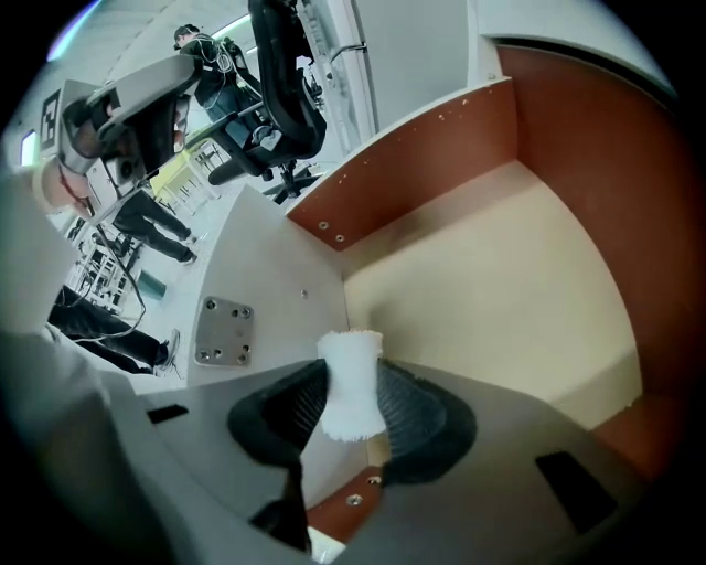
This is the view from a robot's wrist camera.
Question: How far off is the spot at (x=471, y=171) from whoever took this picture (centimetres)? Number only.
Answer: 14.0

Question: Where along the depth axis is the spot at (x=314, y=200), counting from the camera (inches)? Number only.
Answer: 6.4

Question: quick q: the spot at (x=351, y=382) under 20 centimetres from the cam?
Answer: Yes

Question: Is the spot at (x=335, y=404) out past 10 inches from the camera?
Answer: No

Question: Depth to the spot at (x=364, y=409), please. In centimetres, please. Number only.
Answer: 9.7

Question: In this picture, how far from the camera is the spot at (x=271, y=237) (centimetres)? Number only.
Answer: 14.6

